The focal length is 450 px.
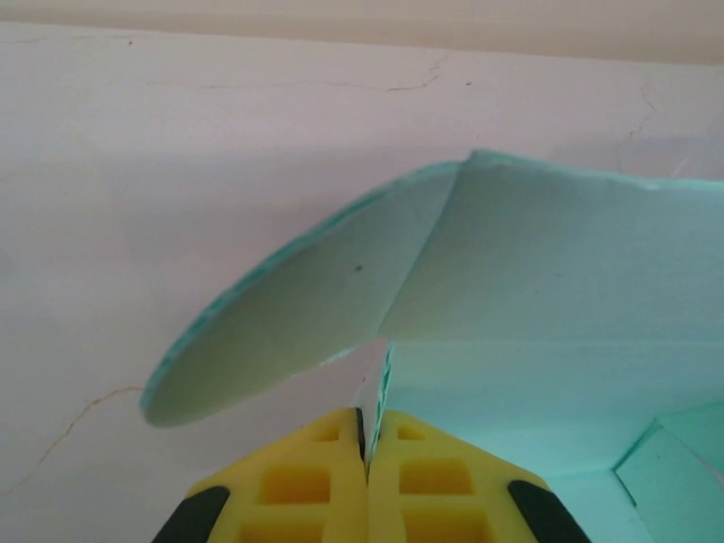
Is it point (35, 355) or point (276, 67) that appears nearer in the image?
point (35, 355)

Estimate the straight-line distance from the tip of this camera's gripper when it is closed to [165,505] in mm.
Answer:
119

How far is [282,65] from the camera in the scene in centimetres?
34.5

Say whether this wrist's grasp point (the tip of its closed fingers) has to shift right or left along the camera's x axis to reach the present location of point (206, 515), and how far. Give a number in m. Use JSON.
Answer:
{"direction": "left", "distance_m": 0.022}

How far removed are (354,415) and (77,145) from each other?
0.853ft

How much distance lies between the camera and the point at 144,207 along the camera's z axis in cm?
24.3

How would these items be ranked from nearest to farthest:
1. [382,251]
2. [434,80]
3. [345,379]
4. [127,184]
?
[382,251] → [345,379] → [127,184] → [434,80]

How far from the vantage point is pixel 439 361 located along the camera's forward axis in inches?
4.05

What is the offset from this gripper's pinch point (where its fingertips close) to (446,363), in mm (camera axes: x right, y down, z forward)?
(18, -13, 11)

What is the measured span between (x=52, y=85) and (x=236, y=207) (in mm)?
156

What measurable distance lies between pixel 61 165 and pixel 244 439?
18.9 centimetres

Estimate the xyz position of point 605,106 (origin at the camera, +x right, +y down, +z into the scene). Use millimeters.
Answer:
(223, -151, 405)

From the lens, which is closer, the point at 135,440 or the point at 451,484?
the point at 451,484

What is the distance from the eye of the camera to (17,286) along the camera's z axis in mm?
204

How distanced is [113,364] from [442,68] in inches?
13.50

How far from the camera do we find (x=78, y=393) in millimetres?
184

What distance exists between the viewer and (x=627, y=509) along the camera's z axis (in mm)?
185

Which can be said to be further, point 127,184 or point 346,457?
point 127,184

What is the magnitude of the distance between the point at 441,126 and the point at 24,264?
0.278m

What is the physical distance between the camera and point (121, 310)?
20.8 cm

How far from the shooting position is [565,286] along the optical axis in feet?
0.296

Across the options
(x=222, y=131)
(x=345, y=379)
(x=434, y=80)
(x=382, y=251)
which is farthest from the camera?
(x=434, y=80)

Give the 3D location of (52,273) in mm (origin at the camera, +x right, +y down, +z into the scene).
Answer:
(-149, 1, 212)

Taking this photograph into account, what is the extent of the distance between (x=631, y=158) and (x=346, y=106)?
0.238m

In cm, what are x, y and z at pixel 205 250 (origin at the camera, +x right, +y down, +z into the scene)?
(-8.3, -1.1, 23.5)

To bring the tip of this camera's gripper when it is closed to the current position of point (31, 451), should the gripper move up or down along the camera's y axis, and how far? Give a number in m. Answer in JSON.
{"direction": "down", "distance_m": 0.035}

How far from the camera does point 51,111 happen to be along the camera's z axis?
0.890ft
